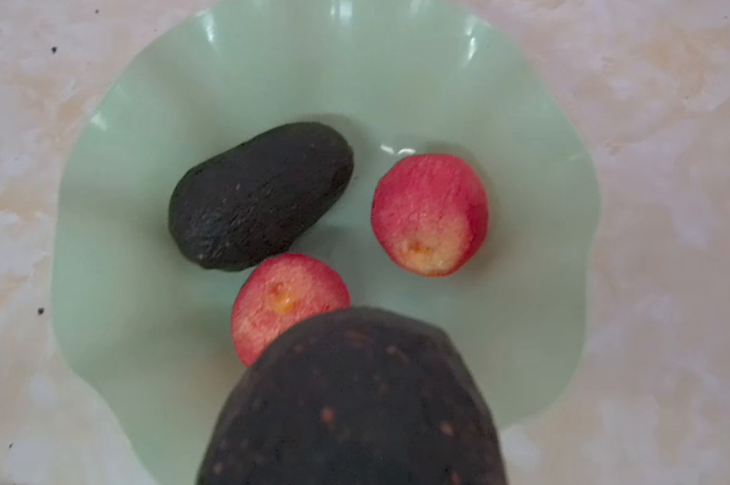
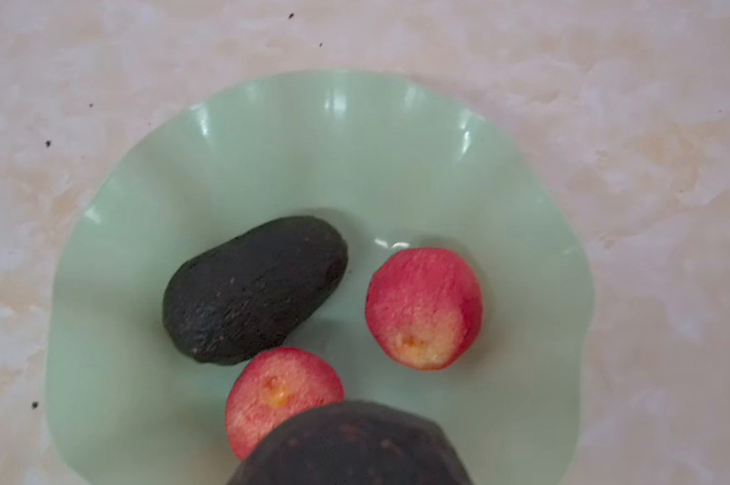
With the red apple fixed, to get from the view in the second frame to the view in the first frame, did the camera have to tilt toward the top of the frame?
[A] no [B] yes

A

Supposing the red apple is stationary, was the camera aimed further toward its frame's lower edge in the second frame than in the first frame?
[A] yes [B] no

B

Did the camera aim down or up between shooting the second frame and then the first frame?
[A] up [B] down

B

